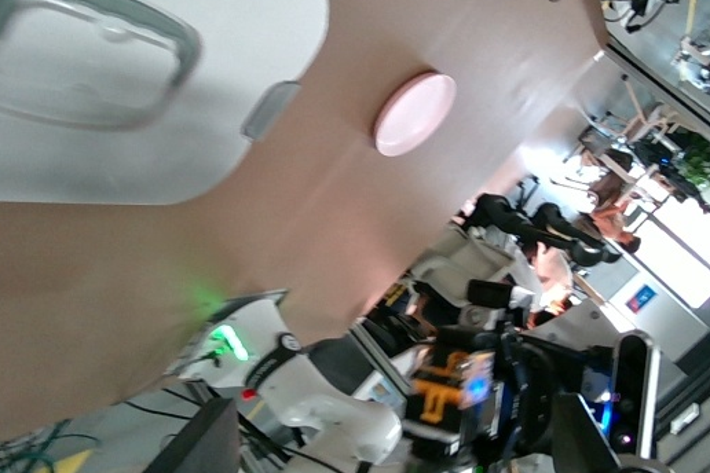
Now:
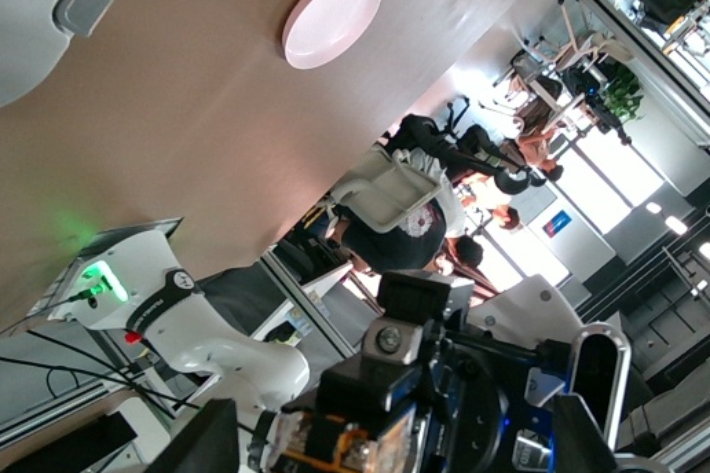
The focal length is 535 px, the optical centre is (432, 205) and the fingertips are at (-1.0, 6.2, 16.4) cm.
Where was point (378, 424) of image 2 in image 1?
[471, 350]
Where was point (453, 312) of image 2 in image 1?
[517, 306]
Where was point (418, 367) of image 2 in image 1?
[494, 334]
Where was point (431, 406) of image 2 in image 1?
[504, 374]
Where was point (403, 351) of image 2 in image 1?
[484, 322]
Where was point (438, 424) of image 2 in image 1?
[511, 392]
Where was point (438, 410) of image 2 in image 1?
[510, 376]
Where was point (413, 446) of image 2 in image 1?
[492, 398]
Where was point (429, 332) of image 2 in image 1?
[501, 316]
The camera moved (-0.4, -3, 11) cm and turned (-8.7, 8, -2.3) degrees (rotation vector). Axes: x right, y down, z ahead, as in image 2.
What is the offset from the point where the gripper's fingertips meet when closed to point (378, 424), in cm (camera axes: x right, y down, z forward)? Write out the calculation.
Match in image 1: (471, 350)
Lens distortion: small
Without the rotation = (471, 350) rotated by (8.7, -8, 2.3) degrees = (392, 265)
Parallax in y = 265 - 424 = -159 px
Pixels from centre = 265 - 205 = 60 px
Depth = (focal length * move down - pixels from centre * move ahead) / parallax = (535 * (-3) - 60 * 11) / (-159) = (-1605 - 660) / (-159) = -2265 / (-159) = 14.2 cm
Right of the camera = (x - centre x) * depth / focal length = (378 - 432) * 14.2 / 535 = -1.4 cm
Down from the camera = (y - centre y) * depth / focal length = (424 - 205) * 14.2 / 535 = 5.8 cm
From the fingertips = (right, down, depth) - fingertips = (-1.4, 5.8, 14.2) - (-1.0, 6.2, 16.4) = (-0.4, -0.4, -2.2) cm
Would closing now pinch that exact spot? yes
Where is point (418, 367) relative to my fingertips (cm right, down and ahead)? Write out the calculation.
Match in image 1: (494, 334)
Lens distortion: small
Without the rotation = (494, 334) rotated by (8.7, -8, 2.3) degrees = (415, 251)
Parallax in y = 251 - 367 = -116 px
Pixels from centre = 251 - 205 = 46 px
Depth = (focal length * move down - pixels from centre * move ahead) / parallax = (535 * (-3) - 46 * 11) / (-116) = (-1605 - 506) / (-116) = -2111 / (-116) = 18.2 cm
Right of the camera = (x - centre x) * depth / focal length = (418 - 432) * 18.2 / 535 = -0.5 cm
Down from the camera = (y - centre y) * depth / focal length = (367 - 205) * 18.2 / 535 = 5.5 cm
From the fingertips = (right, down, depth) - fingertips = (-0.5, 5.5, 18.2) - (-1.0, 6.2, 16.4) = (0.5, -0.7, 1.8) cm
Would closing now pinch that exact spot? no
